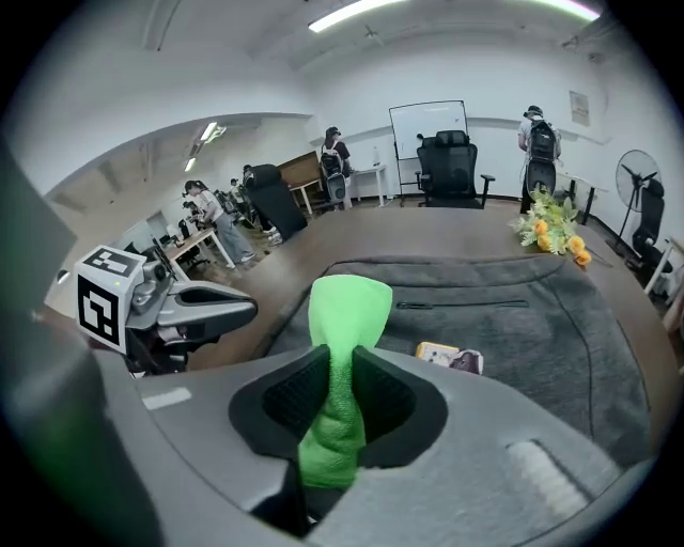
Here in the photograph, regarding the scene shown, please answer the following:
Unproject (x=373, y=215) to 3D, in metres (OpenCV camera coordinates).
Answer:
(0.126, -0.205, 0.613)

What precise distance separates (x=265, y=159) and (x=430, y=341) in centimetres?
518.8

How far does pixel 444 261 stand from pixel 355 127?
356.0cm

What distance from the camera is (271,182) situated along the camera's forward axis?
1132mm

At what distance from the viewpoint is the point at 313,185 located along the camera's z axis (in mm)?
3627

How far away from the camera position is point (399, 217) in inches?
21.33

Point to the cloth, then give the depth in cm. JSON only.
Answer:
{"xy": [344, 321], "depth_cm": 10.7}

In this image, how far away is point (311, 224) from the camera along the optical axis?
0.699 metres

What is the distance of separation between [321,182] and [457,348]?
4143mm

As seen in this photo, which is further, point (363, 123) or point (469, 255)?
point (363, 123)

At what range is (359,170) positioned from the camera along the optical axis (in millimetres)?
2971

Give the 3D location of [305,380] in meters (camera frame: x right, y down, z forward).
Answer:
(-0.019, 0.060, 0.074)

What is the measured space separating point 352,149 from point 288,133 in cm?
164.0

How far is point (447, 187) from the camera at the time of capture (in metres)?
1.396

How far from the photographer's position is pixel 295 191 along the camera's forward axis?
162.33 inches

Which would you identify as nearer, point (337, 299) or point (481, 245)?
point (337, 299)

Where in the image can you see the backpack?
[534,321]

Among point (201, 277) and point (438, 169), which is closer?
point (438, 169)

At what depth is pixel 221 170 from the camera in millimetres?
4467
